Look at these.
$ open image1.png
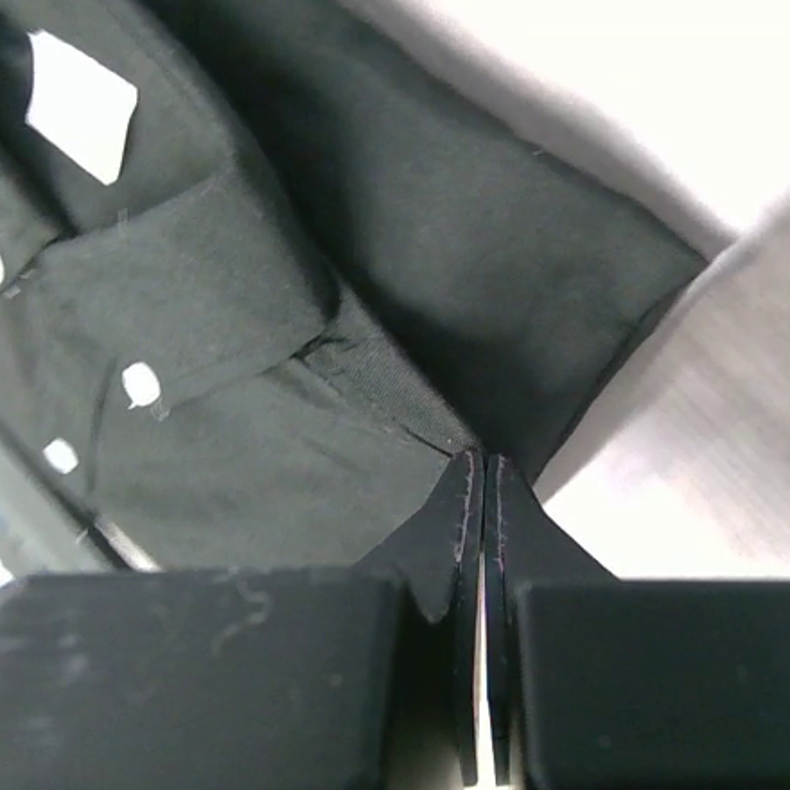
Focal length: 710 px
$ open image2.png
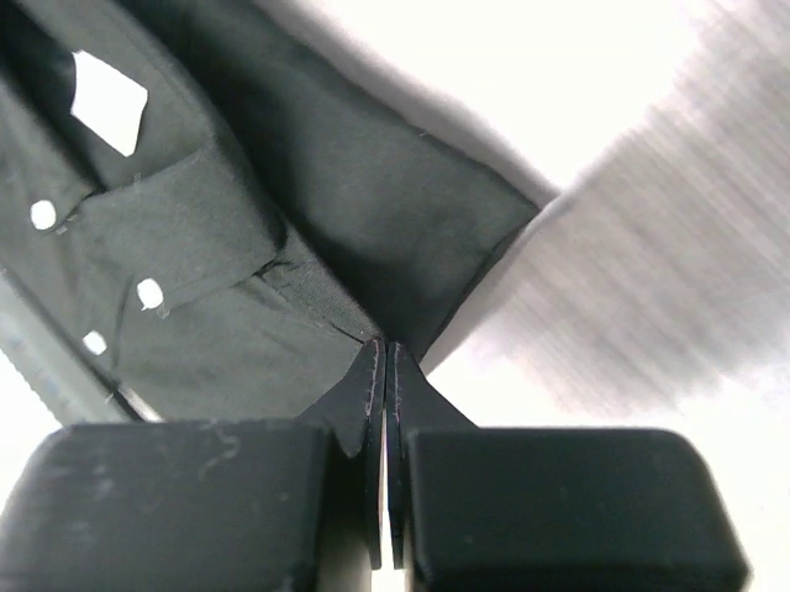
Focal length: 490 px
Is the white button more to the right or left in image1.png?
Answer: Left.
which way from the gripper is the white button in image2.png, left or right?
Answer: Left.
